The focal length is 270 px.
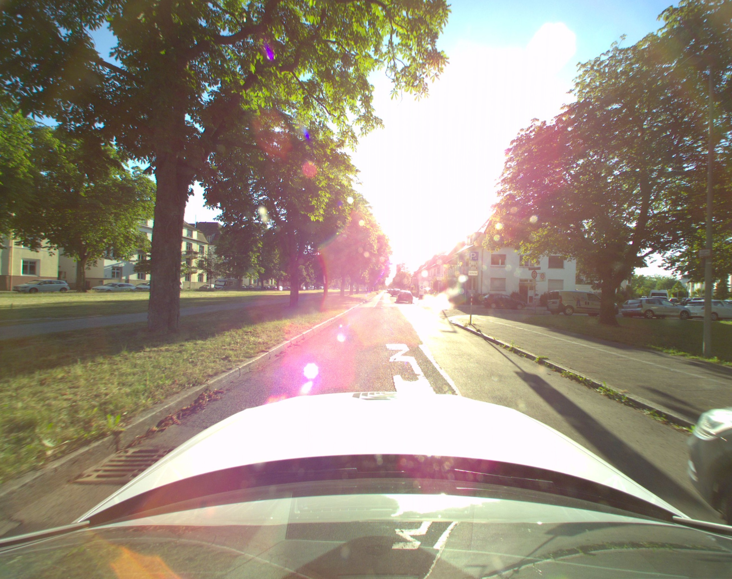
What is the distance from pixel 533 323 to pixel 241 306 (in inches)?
649

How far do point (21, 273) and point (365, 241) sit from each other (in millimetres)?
41684

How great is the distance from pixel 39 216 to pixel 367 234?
26822 millimetres

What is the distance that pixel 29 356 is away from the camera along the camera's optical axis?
15.3 ft

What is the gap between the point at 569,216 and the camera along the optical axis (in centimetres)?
1084

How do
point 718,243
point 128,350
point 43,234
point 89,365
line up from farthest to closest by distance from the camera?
1. point 43,234
2. point 718,243
3. point 128,350
4. point 89,365

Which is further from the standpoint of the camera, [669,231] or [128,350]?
[669,231]

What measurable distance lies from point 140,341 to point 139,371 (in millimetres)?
2239

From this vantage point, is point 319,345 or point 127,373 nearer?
point 127,373

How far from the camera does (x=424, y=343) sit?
8.12 meters

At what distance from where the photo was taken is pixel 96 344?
225 inches

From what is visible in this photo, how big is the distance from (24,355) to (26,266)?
153 feet

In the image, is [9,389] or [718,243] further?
[718,243]

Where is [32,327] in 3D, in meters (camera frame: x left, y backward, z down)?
(9.42, -7.63, 1.08)

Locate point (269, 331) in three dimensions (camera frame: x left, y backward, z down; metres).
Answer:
(3.16, -8.51, 1.33)

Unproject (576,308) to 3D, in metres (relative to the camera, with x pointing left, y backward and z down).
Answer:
(-14.59, -19.48, 1.48)

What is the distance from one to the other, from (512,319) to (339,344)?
36.6 feet

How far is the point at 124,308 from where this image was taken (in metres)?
14.3

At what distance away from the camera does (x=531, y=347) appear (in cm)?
763

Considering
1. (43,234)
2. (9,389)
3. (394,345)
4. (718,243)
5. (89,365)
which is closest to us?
(9,389)

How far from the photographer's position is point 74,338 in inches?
245

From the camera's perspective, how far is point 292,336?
8292mm

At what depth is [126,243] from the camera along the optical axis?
28051 millimetres
